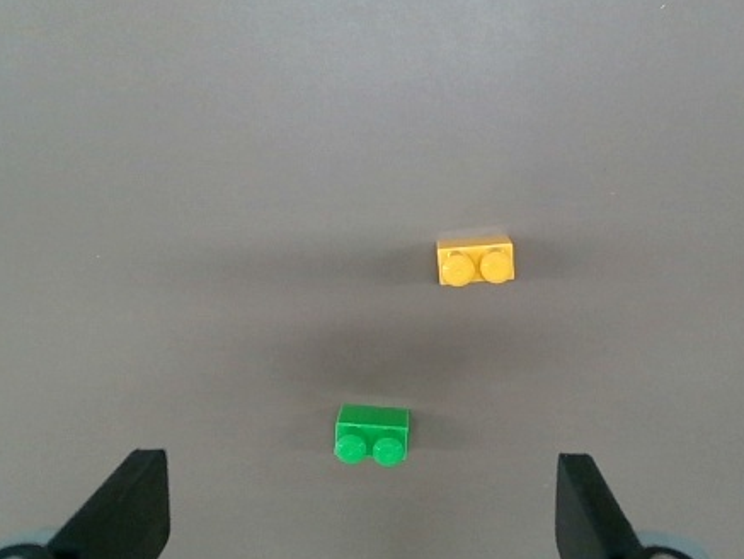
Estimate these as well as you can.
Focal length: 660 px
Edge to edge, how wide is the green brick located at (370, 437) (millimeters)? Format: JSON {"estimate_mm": 65}
